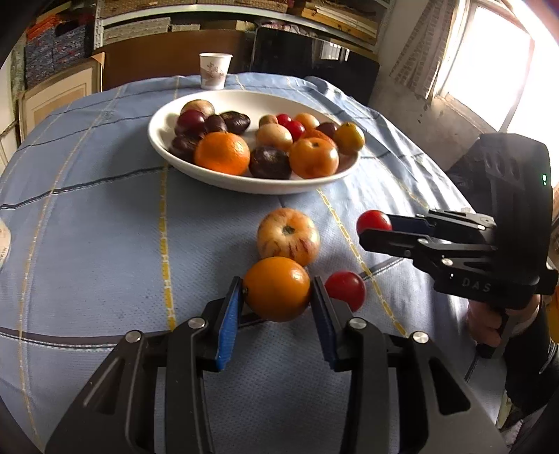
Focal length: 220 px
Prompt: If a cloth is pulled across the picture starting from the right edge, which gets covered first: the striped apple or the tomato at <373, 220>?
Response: The tomato

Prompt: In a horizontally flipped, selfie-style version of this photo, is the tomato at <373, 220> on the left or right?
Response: Left

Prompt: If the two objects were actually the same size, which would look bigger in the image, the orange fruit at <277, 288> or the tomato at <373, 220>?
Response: The orange fruit

